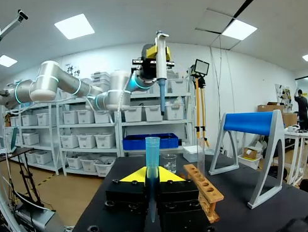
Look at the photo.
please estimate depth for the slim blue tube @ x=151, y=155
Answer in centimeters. Approximately 10.0 cm.
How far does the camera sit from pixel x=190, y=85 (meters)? Maybe 2.089 m.
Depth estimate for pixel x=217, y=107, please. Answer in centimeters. That's 264.6 cm.
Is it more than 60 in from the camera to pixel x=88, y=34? yes
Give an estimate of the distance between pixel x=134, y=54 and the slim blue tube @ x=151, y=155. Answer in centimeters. Approximately 284.0 cm.
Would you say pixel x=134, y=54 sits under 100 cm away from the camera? no
